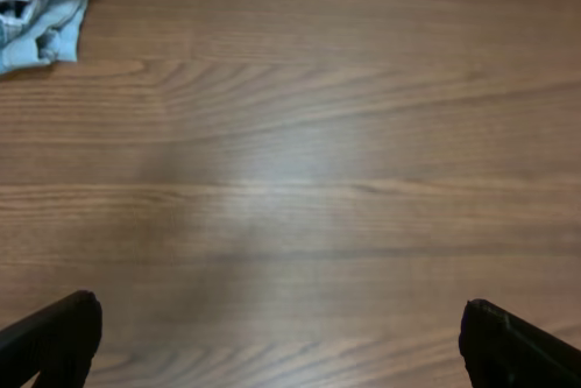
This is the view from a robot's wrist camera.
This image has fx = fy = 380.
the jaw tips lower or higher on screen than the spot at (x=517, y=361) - higher
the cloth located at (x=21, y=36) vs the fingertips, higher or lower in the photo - higher
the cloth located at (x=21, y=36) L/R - left
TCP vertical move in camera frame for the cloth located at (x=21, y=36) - up
